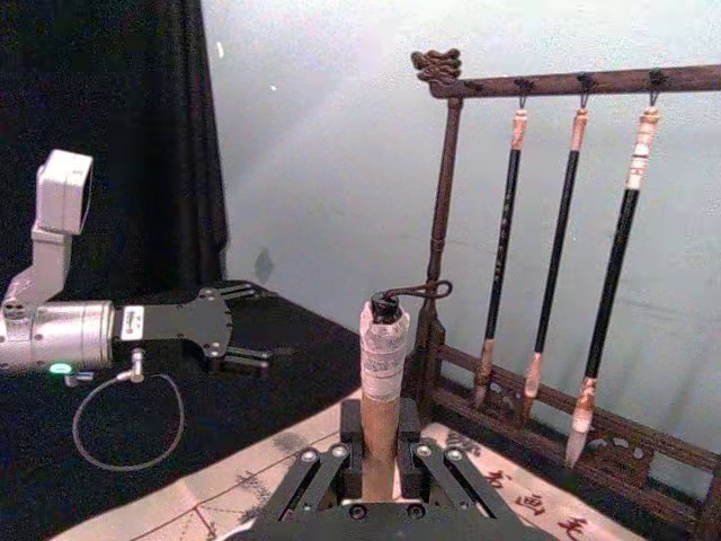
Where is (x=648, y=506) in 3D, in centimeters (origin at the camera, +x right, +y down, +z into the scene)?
(20.9, 17.0, 31.7)

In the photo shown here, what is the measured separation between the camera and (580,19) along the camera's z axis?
0.401 meters

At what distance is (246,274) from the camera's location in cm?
94.3

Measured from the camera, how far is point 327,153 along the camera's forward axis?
0.688 metres

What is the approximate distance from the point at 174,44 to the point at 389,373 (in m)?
0.945

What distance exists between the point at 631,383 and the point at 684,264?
0.125 m

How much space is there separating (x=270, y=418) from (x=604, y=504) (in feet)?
1.069

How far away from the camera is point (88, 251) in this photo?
88.5 centimetres

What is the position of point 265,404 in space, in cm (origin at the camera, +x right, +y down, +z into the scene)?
(-10.6, 15.3, 50.7)

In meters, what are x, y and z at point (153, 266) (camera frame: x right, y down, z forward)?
(-0.446, -0.010, 0.965)

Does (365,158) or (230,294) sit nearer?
(230,294)

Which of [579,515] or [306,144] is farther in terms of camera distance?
[306,144]

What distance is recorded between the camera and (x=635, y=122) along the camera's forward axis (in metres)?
0.384

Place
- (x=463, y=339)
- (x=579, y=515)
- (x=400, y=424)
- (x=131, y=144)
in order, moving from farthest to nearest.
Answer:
(x=131, y=144)
(x=463, y=339)
(x=579, y=515)
(x=400, y=424)

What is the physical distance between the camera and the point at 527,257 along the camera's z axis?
0.478 m

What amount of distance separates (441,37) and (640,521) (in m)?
0.518

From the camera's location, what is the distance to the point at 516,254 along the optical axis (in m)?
0.488

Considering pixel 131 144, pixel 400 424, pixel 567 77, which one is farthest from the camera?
pixel 131 144

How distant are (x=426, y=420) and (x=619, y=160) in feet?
1.024

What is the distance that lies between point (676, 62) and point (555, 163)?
0.396 feet

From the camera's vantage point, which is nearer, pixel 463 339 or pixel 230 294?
pixel 230 294

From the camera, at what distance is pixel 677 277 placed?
381mm

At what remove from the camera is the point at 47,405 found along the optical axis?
488mm
